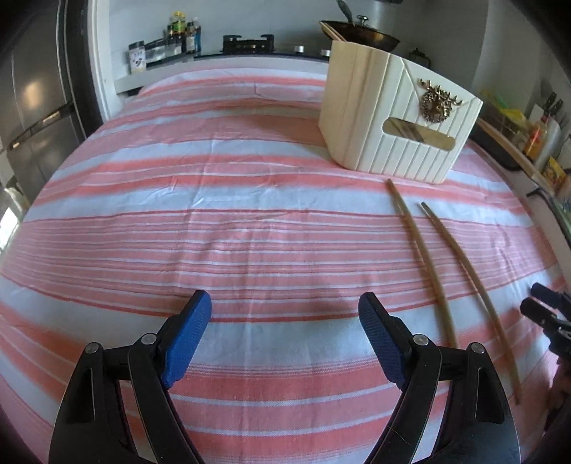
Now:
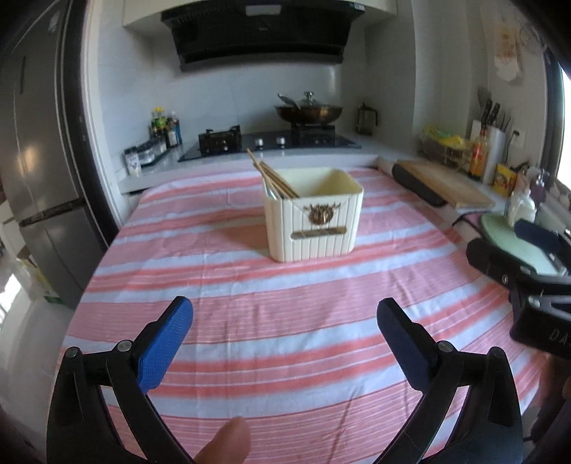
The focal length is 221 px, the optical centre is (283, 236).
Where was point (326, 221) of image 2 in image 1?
[439, 118]
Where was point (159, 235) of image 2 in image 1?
[149, 122]
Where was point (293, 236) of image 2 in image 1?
[386, 126]
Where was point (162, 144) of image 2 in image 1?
[177, 46]
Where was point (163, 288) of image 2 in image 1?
[130, 191]
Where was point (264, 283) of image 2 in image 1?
[326, 197]
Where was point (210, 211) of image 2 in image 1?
[230, 98]
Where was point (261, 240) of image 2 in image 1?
[311, 135]
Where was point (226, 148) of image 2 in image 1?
[255, 52]
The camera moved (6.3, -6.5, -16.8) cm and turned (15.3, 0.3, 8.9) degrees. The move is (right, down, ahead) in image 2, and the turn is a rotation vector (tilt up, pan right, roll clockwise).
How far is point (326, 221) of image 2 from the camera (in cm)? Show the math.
Same point in image 1: (439, 118)
Lens distortion: too large to triangulate
Depth ≈ 34.4 cm
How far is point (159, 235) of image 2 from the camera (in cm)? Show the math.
Same point in image 1: (149, 122)
Lens distortion: too large to triangulate
Depth ≈ 46.2 cm
